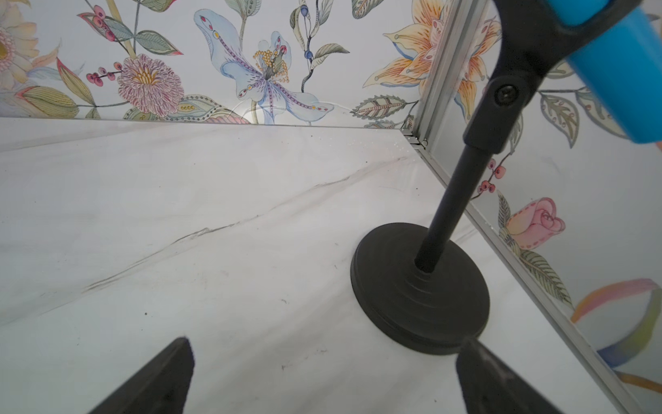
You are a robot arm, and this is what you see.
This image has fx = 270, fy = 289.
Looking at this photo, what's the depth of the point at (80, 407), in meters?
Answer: 0.151 m.
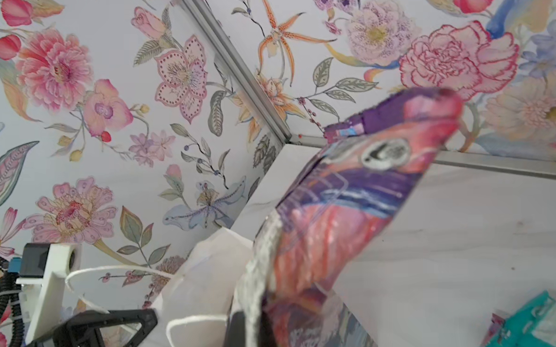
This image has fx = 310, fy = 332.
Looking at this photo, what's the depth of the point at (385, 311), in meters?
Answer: 0.487 m.
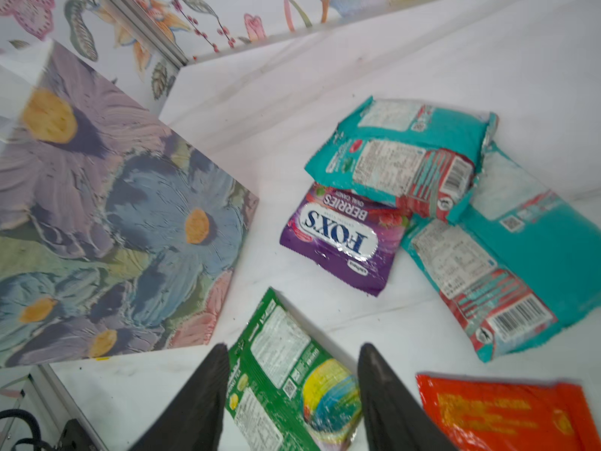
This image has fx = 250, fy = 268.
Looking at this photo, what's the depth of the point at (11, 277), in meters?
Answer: 0.149 m.
